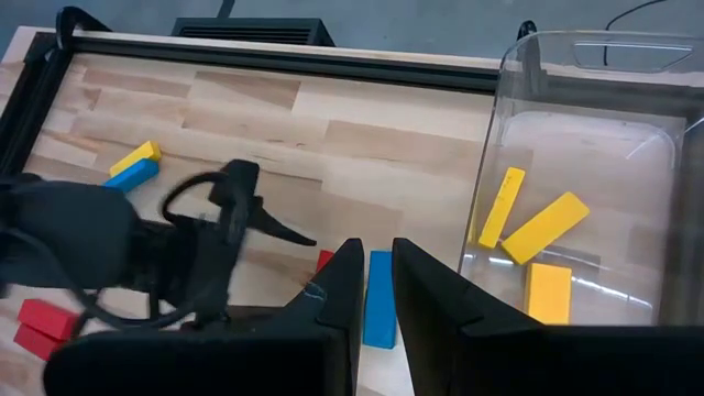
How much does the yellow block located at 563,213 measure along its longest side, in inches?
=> My estimate is 3.0 inches.
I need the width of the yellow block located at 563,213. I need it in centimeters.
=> 2.6 centimeters, roughly.
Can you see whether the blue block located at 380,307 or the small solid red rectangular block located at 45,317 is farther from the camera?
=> My answer is the small solid red rectangular block.
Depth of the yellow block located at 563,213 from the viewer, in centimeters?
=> Estimated at 31.1 centimeters.
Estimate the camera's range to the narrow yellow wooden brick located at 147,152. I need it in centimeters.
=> Somewhere near 47.9 centimeters.
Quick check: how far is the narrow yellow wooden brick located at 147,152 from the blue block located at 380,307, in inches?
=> I'd say 14.6 inches.
